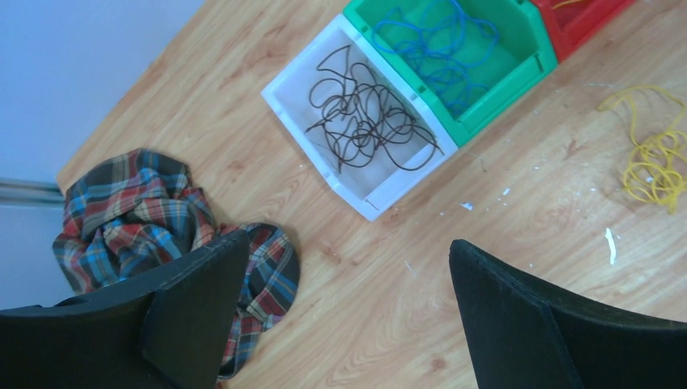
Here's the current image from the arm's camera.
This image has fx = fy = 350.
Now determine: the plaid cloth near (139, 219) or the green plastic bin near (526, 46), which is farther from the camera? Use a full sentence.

For the plaid cloth near (139, 219) versus the green plastic bin near (526, 46), the deeper object is the plaid cloth.

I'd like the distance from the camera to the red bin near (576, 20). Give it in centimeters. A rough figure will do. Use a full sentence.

In camera coordinates, the red bin near (576, 20) has a depth of 32 centimeters.

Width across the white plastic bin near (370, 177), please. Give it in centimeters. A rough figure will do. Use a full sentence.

From the image, the width of the white plastic bin near (370, 177) is estimated at 12 centimeters.

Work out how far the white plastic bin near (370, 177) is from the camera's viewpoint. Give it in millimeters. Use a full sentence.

The camera is separated from the white plastic bin near (370, 177) by 412 millimeters.

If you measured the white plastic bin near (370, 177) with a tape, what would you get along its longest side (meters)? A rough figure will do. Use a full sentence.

A ruler laid along the white plastic bin near (370, 177) would read about 0.18 meters.

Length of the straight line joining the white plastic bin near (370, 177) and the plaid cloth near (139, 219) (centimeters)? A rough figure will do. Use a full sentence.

The distance of the white plastic bin near (370, 177) from the plaid cloth near (139, 219) is about 31 centimeters.

